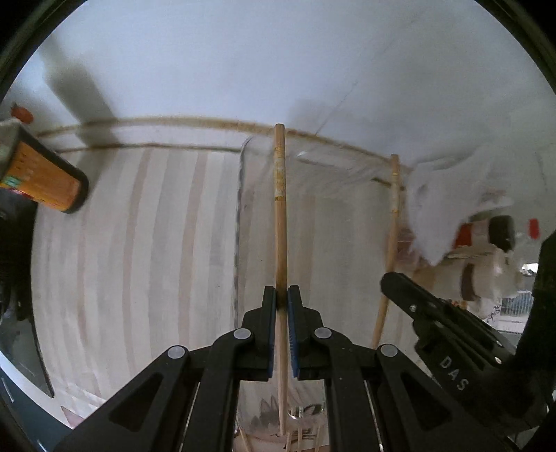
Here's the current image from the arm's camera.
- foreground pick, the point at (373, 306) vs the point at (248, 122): the point at (248, 122)
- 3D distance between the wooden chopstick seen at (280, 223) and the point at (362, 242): 210 mm
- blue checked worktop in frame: nope
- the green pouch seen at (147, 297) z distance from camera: not in this picture
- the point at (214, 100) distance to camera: 186 mm
